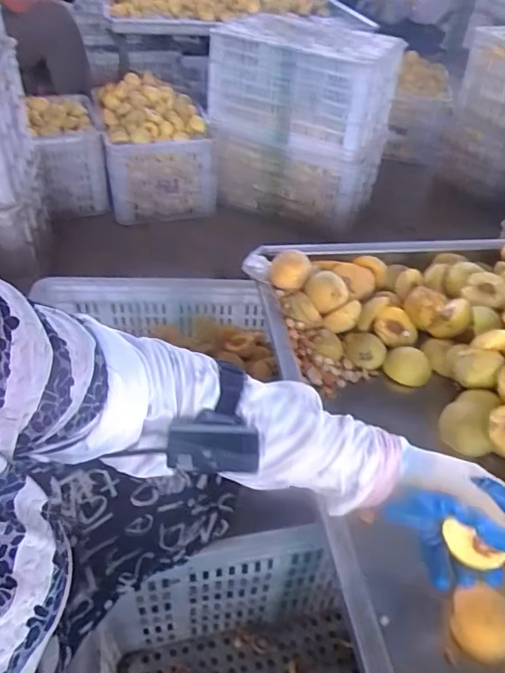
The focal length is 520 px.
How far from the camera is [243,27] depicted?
154.9cm

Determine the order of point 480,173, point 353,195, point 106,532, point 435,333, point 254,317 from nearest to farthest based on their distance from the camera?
1. point 106,532
2. point 435,333
3. point 254,317
4. point 353,195
5. point 480,173

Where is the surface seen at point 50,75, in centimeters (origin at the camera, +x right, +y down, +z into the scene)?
(-84.8, -109.6, 217.2)

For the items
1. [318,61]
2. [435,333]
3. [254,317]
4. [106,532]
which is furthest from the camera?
[318,61]

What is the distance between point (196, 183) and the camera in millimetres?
1674

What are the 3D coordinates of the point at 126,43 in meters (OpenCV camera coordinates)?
(-0.593, -1.383, 2.439)

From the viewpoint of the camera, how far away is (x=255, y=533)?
663 millimetres

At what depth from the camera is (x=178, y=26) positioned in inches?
80.15

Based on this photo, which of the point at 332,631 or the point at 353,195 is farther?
the point at 353,195

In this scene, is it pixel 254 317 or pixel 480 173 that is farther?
pixel 480 173

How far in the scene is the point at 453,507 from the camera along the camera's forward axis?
40.3 cm

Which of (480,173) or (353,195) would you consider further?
(480,173)

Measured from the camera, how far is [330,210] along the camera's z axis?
5.460 ft

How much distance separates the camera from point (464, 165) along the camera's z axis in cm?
197.3

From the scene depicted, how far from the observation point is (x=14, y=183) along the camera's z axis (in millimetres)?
1265

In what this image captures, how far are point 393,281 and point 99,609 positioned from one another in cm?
59.4

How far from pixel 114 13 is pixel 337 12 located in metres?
1.029

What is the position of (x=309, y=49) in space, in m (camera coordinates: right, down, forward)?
(0.159, -0.805, 1.450)

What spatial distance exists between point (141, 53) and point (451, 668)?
2611 mm

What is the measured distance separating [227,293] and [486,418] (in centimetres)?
60.3

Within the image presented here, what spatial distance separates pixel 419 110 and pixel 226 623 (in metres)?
1.960

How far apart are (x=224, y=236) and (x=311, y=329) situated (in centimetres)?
101.8

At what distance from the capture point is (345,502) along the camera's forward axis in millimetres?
443
